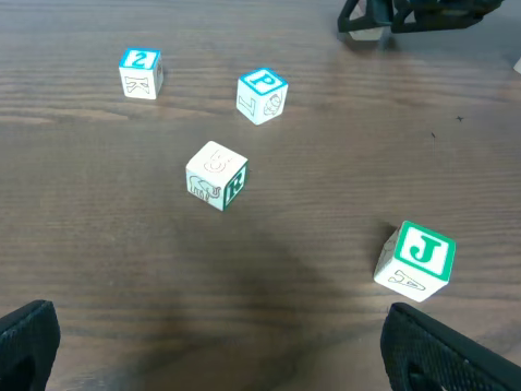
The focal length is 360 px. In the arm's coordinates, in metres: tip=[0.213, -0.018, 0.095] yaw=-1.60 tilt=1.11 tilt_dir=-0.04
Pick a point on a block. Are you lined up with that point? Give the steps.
Block: at (416, 258)
Going straight down, the gripper lands at: (209, 388)
Offset right in the image ≈ 0.112 m
Offset up in the image ≈ 0.059 m
Image right, in the arm's axes = (cos(yaw), sin(yaw)) = (cos(-1.60), sin(-1.60)) = (-0.029, -1.000)
Image up, in the arm's axes = (-sin(yaw), cos(yaw)) = (1.000, -0.029)
Move = offset right × image right + offset up × image up = 0.112 × (-0.029, -1.000) + 0.059 × (1.000, -0.029) = (0.056, -0.114) m
New position = tip + move = (0.213, -0.018) + (0.056, -0.114) = (0.269, -0.132) m
Length of the move = √(0.056² + (-0.114)²) = 0.127 m
Lined up (within 0.02 m)? 0.127 ≥ 0.02, so no
